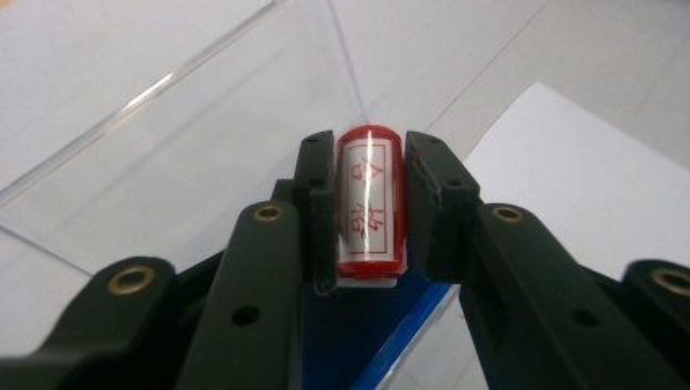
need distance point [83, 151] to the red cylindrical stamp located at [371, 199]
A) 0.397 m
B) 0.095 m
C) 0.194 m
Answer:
C
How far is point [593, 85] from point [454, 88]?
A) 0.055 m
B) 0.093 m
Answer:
B
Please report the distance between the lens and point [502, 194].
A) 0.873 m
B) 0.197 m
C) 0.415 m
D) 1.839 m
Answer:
B
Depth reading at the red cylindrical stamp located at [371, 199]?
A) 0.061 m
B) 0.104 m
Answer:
B
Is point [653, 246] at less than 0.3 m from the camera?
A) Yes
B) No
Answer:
A
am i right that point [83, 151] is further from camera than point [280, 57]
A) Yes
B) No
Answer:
B
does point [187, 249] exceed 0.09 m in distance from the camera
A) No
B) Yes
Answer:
B
